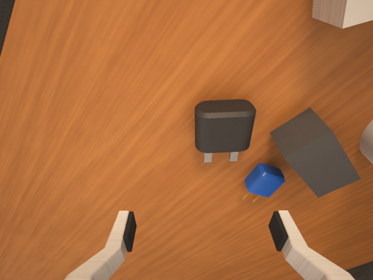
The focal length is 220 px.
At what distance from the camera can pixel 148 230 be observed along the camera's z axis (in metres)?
0.279

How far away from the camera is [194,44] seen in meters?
0.138

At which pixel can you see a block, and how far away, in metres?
(314, 152), 0.158 metres

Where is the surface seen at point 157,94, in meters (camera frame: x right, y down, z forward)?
(-0.022, -0.034, 0.159)

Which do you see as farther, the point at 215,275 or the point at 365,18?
the point at 215,275

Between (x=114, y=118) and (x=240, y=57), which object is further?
(x=114, y=118)

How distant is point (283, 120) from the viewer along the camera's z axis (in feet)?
0.582

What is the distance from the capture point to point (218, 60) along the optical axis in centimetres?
14.5

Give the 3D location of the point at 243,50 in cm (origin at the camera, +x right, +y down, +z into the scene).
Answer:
(3.7, -5.9, 14.2)

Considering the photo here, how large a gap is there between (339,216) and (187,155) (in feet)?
0.727

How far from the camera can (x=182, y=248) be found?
31.1 cm

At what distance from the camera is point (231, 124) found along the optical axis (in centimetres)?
15.0

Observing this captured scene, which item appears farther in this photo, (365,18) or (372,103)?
(372,103)

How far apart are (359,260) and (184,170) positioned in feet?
1.192

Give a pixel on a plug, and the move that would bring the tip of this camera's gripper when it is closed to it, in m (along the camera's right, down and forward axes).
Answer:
[223, 127], offset (0.018, -0.051, 0.037)

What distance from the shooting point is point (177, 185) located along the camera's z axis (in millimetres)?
224

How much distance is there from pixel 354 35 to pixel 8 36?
0.217 meters

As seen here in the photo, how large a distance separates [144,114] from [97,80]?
41 mm

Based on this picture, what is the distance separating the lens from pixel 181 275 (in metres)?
0.373
